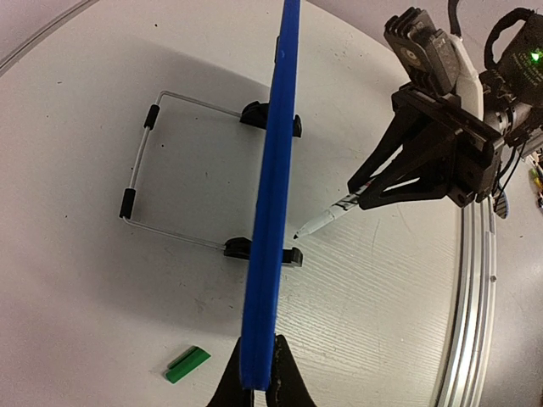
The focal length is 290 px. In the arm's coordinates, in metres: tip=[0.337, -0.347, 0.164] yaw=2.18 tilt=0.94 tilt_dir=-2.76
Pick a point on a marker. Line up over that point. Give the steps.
Marker: pixel (345, 203)
Spot straight below the gripper: (211, 335)
Error right in the picture ≈ 0.076 m
Error up in the picture ≈ 0.090 m
Picture right, in the arm's axes = (cos(yaw), sin(yaw)) = (cos(2.18), sin(2.18)) = (-0.572, 0.820)
Picture up, in the arm's axes = (-sin(yaw), cos(yaw)) = (-0.820, -0.572)
Move = error right × picture right + error up × picture up = 0.076 × (-0.572, 0.820) + 0.090 × (-0.820, -0.572) = (-0.117, 0.011) m
Goal = tip + move = (0.337, -0.347) + (-0.117, 0.011) = (0.220, -0.336) m
Length of the move = √((-0.117)² + 0.011²) = 0.118 m
Lined up to begin with (within 0.02 m)? 0.118 ≥ 0.02, so no
